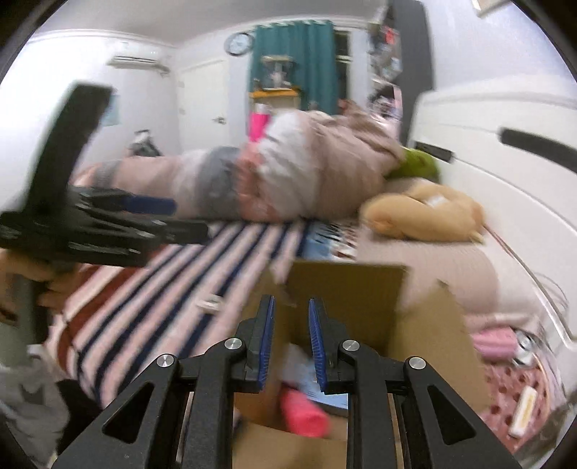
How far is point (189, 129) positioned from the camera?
2912mm

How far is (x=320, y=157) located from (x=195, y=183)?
1.327 feet

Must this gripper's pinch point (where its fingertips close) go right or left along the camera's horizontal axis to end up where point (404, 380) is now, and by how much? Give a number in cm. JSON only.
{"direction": "right", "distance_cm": 3.8}

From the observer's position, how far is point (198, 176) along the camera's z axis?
66.1 cm

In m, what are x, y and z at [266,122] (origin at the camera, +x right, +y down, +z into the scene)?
(-0.268, -1.502, 2.393)

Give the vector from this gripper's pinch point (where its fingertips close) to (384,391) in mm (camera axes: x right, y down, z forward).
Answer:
(28, 6, -78)

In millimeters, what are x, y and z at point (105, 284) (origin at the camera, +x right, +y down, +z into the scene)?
(-474, 98, 426)

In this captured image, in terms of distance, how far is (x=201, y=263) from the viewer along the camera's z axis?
0.54 metres

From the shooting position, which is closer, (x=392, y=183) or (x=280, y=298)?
(x=280, y=298)

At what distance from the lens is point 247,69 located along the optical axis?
2333 mm

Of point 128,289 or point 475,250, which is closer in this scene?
point 475,250

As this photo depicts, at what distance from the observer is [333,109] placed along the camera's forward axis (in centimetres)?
239.5

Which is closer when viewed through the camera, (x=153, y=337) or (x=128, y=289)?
(x=153, y=337)

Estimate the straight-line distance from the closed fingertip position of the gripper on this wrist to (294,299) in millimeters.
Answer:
131

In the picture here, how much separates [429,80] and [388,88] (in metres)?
0.58

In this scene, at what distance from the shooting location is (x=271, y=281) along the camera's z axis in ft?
0.74

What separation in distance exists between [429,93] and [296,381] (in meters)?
1.42

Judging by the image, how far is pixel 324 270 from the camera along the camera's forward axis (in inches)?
8.92

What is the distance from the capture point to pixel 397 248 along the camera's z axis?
41.3 cm

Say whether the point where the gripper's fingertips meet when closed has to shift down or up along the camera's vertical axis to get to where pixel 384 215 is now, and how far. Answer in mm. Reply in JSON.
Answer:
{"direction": "up", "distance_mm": 103}

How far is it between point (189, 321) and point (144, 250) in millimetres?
304

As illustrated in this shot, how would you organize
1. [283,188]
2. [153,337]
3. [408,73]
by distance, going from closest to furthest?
[153,337] → [283,188] → [408,73]

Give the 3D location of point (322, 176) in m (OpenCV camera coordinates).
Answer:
(0.096, -0.198, 0.606)

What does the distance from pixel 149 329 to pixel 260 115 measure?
264.2cm

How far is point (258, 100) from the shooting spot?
242.4 centimetres

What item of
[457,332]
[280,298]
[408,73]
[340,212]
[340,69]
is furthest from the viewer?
[340,69]

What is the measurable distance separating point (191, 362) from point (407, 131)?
1583mm
